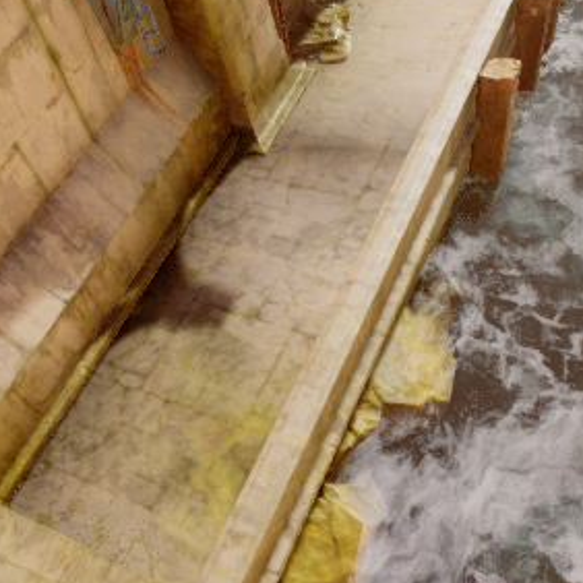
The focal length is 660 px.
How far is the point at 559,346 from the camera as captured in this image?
8646mm

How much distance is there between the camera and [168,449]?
586cm

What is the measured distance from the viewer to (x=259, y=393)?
6.08m

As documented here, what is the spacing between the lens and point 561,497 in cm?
746

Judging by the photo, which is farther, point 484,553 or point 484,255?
point 484,255

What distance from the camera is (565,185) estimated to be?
33.7 feet

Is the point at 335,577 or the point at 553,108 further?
the point at 553,108

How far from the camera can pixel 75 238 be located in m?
6.30

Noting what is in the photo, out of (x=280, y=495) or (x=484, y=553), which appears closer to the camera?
(x=280, y=495)

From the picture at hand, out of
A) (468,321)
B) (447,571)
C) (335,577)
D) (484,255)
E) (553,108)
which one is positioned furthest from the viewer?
(553,108)

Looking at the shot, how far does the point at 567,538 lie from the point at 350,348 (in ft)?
11.3

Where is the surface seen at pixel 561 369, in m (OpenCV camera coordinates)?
(3.37, 1.03, 8.44)

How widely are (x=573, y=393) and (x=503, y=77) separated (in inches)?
152

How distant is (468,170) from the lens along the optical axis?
31.9 ft

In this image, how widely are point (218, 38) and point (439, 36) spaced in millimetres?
3085

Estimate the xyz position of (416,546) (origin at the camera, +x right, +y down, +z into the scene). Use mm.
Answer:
(1417, 2950, 7337)

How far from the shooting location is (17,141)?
226 inches

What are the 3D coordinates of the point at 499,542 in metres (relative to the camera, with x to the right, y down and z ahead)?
(2.31, 2.85, 7.24)

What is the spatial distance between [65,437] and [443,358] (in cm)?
434

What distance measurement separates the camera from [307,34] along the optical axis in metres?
9.12

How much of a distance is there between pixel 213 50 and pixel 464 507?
5806 mm

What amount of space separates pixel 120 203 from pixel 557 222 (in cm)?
636

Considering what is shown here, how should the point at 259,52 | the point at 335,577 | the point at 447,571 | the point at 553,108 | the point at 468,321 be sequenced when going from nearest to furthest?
the point at 335,577 → the point at 447,571 → the point at 259,52 → the point at 468,321 → the point at 553,108
